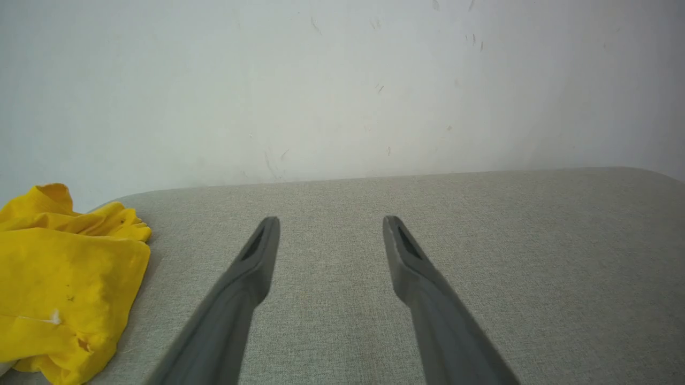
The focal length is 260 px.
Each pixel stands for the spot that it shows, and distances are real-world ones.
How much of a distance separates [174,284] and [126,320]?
0.154 feet

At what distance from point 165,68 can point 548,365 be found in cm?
63.8

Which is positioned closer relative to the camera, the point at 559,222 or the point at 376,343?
the point at 376,343

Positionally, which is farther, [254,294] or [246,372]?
[246,372]

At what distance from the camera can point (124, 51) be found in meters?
0.440

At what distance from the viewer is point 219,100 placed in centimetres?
49.8

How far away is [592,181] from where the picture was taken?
17.40 inches

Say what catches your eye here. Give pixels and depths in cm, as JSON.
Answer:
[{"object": "garment", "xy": [65, 278], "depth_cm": 20.6}]

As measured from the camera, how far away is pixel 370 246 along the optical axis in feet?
0.985

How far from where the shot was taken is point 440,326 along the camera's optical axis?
0.062 meters

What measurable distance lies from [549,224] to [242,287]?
39.2cm

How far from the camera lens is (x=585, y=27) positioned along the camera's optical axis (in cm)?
46.5

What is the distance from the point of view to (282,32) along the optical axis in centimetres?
44.5

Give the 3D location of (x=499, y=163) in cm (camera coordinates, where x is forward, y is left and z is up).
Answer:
(61.5, -36.9, 5.4)

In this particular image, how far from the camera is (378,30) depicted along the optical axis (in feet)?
1.485

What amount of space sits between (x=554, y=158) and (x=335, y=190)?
55.7 centimetres

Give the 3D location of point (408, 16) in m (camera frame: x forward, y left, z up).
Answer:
(0.443, -0.115, 0.289)

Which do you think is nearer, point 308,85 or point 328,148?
point 308,85
